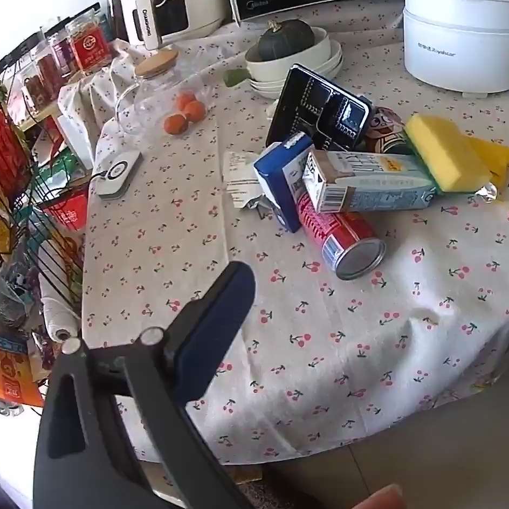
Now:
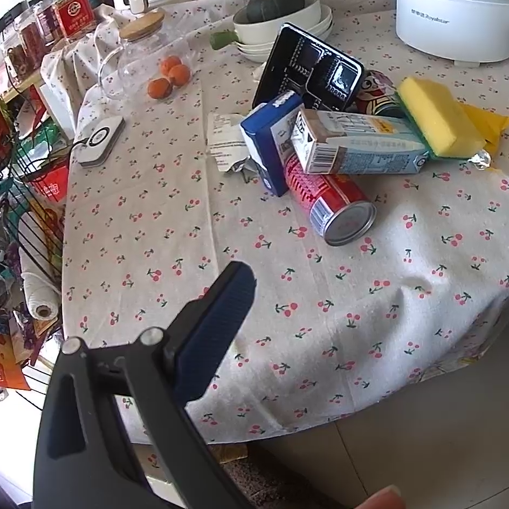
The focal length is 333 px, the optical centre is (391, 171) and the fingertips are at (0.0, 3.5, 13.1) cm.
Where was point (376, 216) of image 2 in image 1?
[385, 251]
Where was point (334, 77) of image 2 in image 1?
[343, 116]
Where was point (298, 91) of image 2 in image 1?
[308, 131]
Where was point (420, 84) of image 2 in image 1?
[426, 122]
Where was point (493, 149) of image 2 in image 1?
[500, 181]
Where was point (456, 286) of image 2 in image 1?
[463, 317]
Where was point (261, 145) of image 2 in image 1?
[274, 184]
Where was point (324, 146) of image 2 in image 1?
[334, 186]
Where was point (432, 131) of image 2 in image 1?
[438, 167]
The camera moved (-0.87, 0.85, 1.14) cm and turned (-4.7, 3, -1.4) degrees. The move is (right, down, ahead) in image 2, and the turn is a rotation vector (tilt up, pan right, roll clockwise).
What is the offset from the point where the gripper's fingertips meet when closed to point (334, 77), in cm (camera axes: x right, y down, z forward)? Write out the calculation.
In image 1: (343, 116)
Lens distortion: small
With the camera's turn undone = (343, 116) rotated by (4.7, -3, 1.4) degrees = (326, 85)
Parallax in x = 326 - 334 = -8 px, too small to triangulate
Estimated depth ≈ 32.2 cm
Right of the camera ≈ -5.8 cm
Down from the camera ≈ -9.5 cm
Offset = (right, down, depth) - fingertips = (-5.8, -9.5, 32.2) - (0.0, 3.5, 13.1) = (-5.8, -13.0, 19.1) cm
If I closed now, would that point be between the fingertips? no
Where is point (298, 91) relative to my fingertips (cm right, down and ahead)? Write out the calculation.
In image 1: (308, 131)
Lens distortion: small
With the camera's turn undone = (308, 131) rotated by (4.7, -3, 1.4) degrees = (289, 100)
Parallax in x = 289 - 298 = -9 px, too small to triangulate
Estimated depth ≈ 34.4 cm
Right of the camera ≈ -10.1 cm
Down from the camera ≈ -8.7 cm
Offset = (right, down, depth) - fingertips = (-10.1, -8.7, 34.4) - (0.0, 3.5, 13.1) = (-10.1, -12.2, 21.3) cm
If I closed now, would that point be between the fingertips? no
